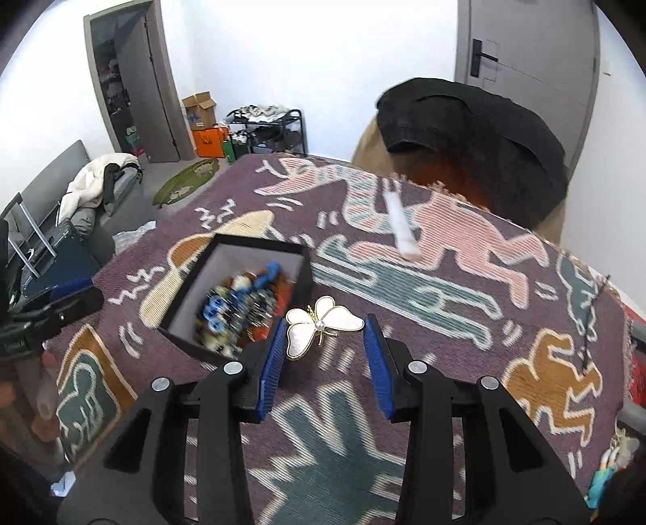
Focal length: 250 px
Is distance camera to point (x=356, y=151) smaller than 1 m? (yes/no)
yes

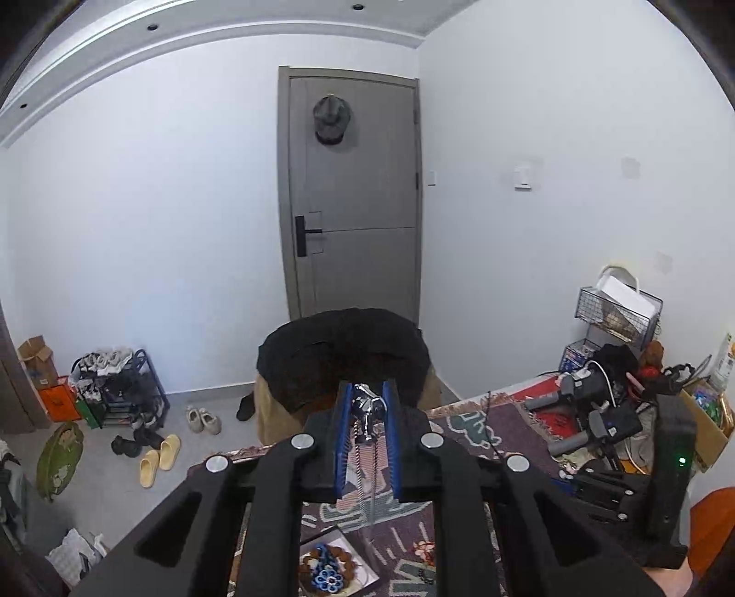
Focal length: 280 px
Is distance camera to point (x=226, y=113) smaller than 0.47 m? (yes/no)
no

